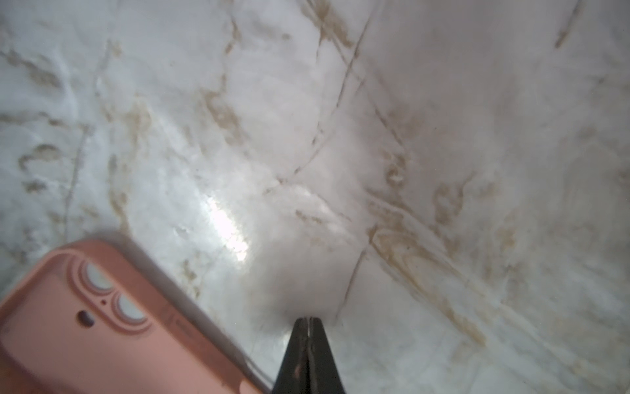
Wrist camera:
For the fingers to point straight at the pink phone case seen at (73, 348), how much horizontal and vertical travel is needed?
left by 102 mm, down by 5 mm
